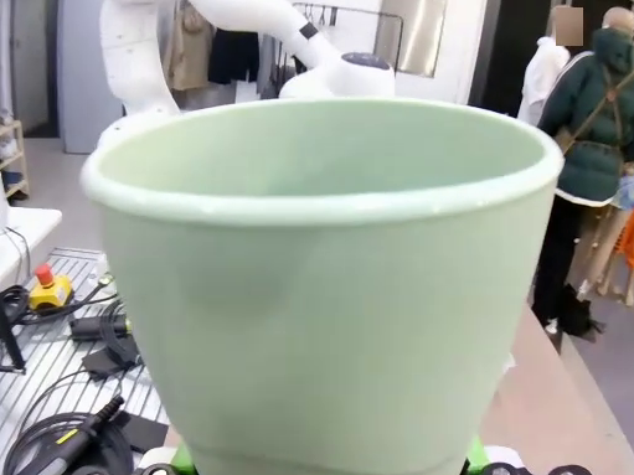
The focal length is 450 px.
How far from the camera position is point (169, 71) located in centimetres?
362.6

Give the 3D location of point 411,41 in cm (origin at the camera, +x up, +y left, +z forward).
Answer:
(180.0, -84.6, 379.8)

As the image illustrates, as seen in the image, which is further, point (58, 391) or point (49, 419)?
point (58, 391)

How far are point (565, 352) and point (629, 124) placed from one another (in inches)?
45.93

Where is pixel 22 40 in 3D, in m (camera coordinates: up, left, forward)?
(2.141, 3.088, 3.724)

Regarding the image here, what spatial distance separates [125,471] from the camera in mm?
543

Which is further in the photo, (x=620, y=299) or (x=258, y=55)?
(x=258, y=55)

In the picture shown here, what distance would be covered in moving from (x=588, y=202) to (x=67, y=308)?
1903 mm

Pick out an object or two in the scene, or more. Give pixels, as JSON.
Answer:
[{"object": "pale mint green tapered cup", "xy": [325, 280]}]

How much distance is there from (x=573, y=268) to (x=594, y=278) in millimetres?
144

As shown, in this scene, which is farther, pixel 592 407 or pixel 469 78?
pixel 469 78

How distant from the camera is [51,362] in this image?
721mm

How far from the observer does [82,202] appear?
297.2 centimetres

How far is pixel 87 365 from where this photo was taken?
71.9cm

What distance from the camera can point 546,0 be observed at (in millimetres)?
3567

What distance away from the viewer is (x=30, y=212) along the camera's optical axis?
3.636 ft

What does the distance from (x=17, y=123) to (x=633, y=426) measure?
421.9cm

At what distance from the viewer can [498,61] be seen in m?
3.87
